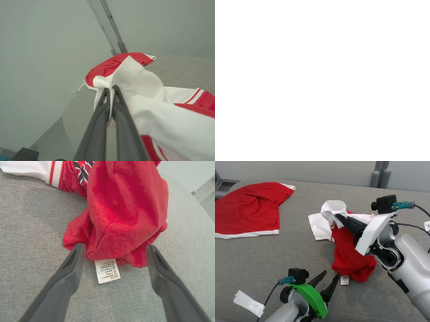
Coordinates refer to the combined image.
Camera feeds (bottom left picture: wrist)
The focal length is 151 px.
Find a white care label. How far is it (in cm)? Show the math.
Position in the image: (108, 270)
Opposite edges: (96, 273), (117, 268)
Size in the image = √((117 - 96)² + (273 - 268)²) = 22 px
True size ≈ 2.6 cm
Depth = focal length · true size / size in the image = 151 · 2.6 / 22 = 17.8 cm
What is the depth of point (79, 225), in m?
0.163
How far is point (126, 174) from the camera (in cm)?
11.1
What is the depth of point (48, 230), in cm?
17.0
